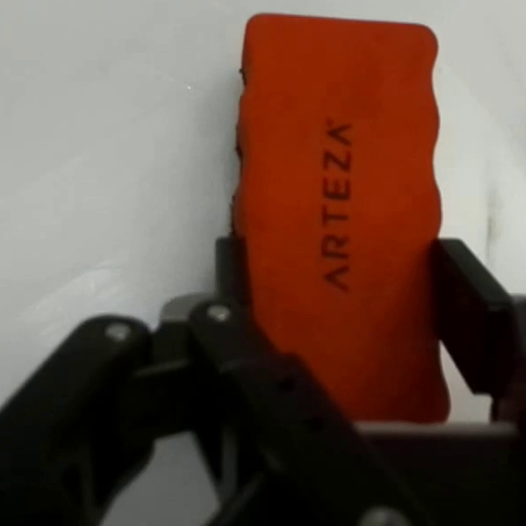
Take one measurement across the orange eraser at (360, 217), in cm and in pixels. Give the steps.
Physical size ≈ 5.3 cm
Edges: (233, 222), (440, 215)
Size in the image = √((440 − 233)² + (222 − 215)²) = 207 px
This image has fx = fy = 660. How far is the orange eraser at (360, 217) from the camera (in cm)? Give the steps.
Depth = focal length × physical size / size in the image = 660 × 5.3 / 207 = 16.9 cm
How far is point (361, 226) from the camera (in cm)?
16.4
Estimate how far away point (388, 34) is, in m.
0.177
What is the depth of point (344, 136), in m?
0.170
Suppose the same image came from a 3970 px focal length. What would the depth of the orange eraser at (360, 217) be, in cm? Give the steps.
Depth = focal length × physical size / size in the image = 3970 × 5.3 / 207 = 101.6 cm
